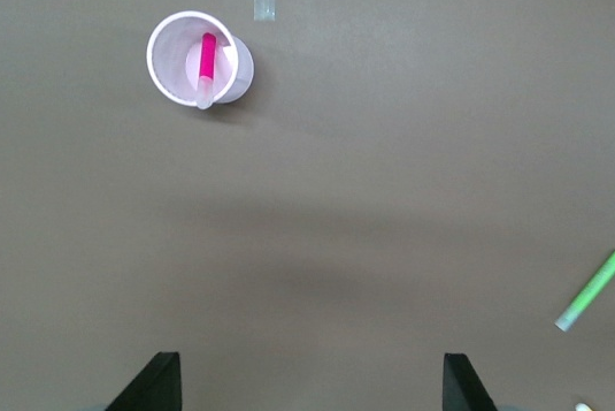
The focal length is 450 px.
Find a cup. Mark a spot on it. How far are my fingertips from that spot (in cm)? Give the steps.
Where the fingertips would meet: pixel (313, 363), depth ≈ 16.4 cm
Cup: pixel (173, 69), depth ≈ 50.2 cm
Ahead = object depth - fingertip depth = 50.2 - 16.4 = 33.8 cm
Right of the fingertips ≈ -18.0 cm
Down from the fingertips ≈ -20.4 cm
Total distance = √(ahead² + right² + down²) = √(33.8² + (-18.0)² + (-20.4)²) = 43.4 cm
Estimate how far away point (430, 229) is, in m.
0.573
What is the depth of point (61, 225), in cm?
57.2
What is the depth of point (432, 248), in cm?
57.8
